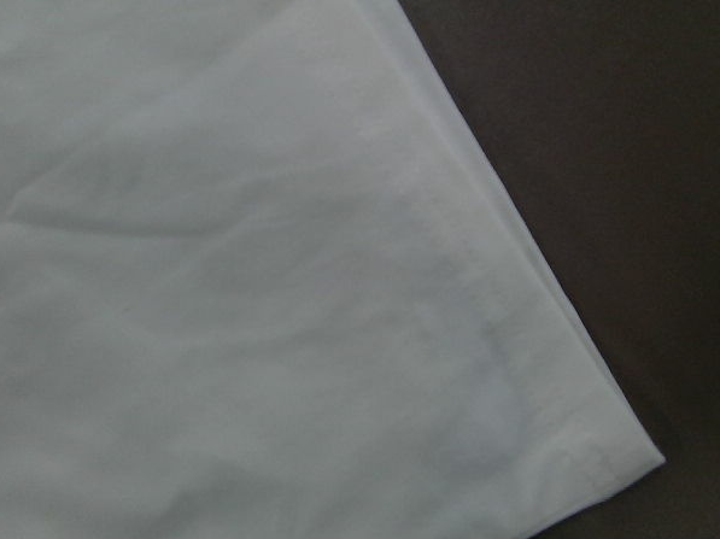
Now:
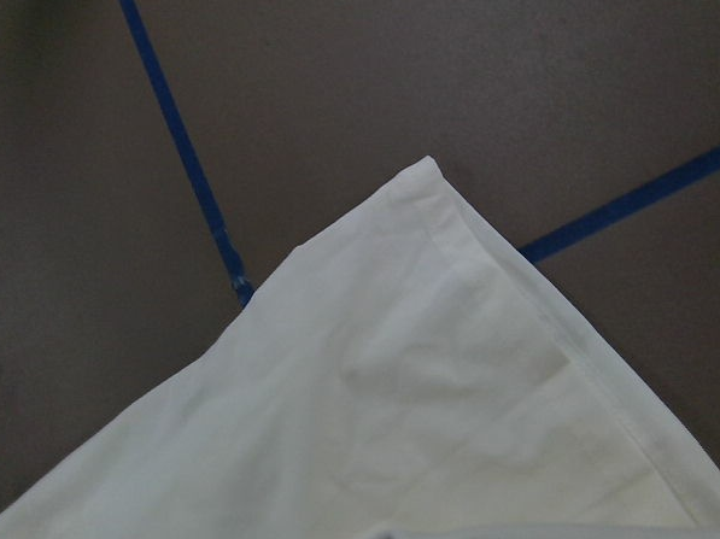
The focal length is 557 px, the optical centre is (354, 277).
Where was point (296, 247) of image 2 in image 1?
out of view
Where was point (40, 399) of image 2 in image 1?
out of view
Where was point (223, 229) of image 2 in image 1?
out of view
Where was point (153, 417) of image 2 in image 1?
out of view
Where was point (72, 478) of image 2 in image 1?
out of view
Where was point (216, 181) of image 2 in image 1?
out of view
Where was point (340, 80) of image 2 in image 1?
out of view
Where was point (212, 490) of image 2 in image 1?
out of view
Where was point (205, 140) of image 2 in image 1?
out of view
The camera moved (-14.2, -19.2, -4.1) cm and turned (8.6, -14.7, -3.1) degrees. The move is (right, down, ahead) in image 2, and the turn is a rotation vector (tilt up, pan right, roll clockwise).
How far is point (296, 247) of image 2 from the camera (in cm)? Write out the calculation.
In image 1: out of view, so can't triangulate
Depth by eye ≈ 29.3 cm
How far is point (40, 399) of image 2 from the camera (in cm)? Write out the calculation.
In image 1: out of view, so can't triangulate
Depth by eye ≈ 33.0 cm
